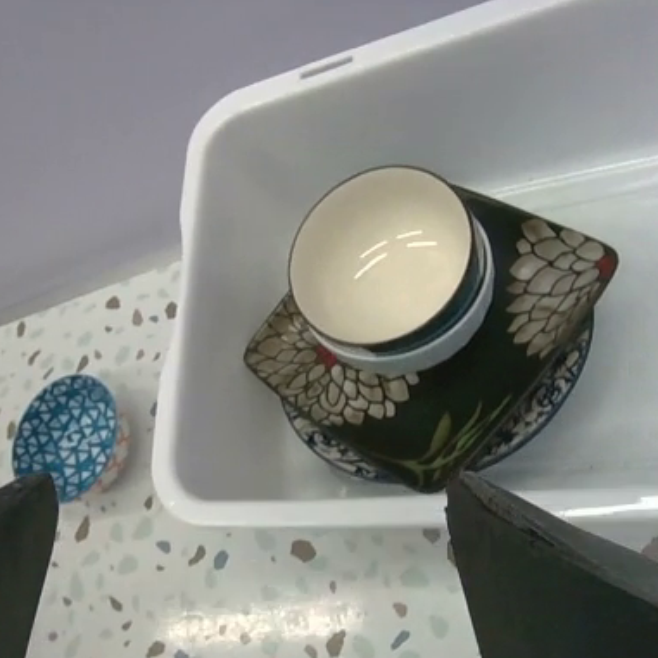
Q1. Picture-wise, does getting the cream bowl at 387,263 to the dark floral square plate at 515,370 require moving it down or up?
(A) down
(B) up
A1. A

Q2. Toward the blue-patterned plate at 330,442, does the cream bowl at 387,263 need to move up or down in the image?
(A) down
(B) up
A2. A

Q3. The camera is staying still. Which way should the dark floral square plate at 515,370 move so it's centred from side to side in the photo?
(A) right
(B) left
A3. B

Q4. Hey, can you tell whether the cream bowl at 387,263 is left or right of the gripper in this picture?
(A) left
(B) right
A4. B

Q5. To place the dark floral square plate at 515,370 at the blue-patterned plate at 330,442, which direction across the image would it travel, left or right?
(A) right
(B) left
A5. B

